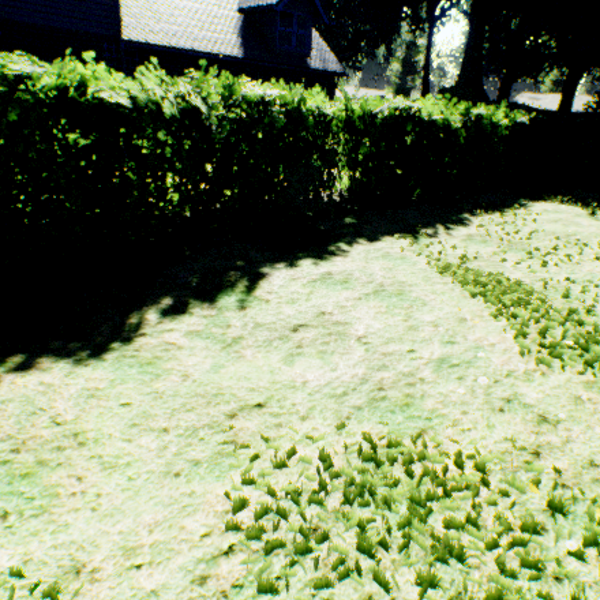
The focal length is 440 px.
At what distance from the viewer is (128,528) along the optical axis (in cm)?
265

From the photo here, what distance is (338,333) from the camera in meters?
4.66

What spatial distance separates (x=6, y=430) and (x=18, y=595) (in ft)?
4.54

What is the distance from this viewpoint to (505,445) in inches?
129

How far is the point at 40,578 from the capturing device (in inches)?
90.4

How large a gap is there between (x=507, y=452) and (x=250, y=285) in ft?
11.1

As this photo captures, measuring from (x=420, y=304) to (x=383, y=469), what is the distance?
253 cm

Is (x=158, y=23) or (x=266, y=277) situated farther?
(x=158, y=23)

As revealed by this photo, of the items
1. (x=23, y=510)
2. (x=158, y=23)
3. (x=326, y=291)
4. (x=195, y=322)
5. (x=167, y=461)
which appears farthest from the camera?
(x=158, y=23)

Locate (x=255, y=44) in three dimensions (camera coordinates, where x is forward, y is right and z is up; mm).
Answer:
(17465, -1795, 10586)

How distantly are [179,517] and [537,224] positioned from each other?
9.35m

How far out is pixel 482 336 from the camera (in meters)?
4.52

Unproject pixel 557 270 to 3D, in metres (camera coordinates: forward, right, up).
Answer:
(7.13, 4.35, 0.50)

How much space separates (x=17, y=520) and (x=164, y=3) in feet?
59.9

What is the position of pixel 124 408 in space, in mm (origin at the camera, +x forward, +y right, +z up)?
(3614, -1382, -851)

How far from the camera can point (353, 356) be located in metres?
4.32

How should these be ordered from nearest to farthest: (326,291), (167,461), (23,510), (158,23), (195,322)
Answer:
(23,510)
(167,461)
(195,322)
(326,291)
(158,23)

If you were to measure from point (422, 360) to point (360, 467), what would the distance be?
1460 mm

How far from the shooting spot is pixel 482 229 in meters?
8.66

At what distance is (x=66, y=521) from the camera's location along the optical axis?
2660mm

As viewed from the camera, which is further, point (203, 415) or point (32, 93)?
point (32, 93)

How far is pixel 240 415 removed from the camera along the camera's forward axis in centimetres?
362
